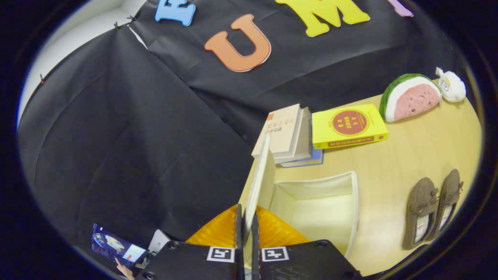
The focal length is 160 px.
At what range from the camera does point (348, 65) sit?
55.3 centimetres

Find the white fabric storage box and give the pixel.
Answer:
[353,201]

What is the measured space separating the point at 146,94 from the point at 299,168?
959 millimetres

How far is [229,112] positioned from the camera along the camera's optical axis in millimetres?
1030

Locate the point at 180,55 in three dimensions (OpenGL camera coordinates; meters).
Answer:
(-0.440, 0.611, -0.787)

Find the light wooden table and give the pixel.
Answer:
(398, 162)

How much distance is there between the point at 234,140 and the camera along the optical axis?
3.617 ft

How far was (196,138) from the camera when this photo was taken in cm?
95.7

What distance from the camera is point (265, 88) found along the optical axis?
2.704 ft

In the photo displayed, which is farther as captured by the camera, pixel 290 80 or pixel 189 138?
pixel 189 138

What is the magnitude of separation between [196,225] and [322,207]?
89.9 centimetres

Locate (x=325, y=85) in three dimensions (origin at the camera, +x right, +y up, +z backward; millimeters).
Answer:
(389, 316, -689)

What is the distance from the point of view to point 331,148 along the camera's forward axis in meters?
0.53

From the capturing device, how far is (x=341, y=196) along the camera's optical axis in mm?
354

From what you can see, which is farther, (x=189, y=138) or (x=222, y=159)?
(x=222, y=159)

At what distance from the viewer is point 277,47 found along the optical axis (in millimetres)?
624

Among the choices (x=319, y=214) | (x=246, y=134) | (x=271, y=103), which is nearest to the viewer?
(x=319, y=214)

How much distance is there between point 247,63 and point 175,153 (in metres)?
0.72

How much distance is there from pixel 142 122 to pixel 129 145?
17.3 centimetres
